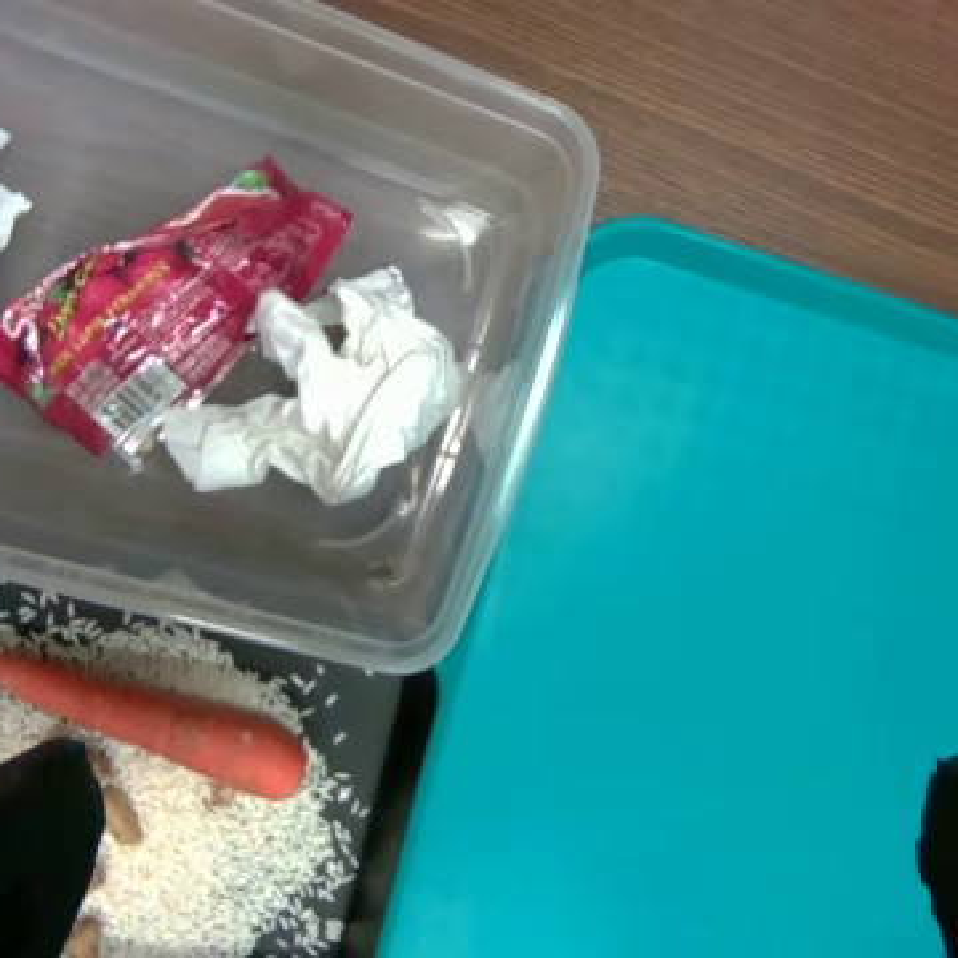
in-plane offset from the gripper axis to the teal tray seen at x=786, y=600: 127 millimeters right; 154 millimeters down
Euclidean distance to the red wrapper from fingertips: 283 millimeters
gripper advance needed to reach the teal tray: 265 millimeters
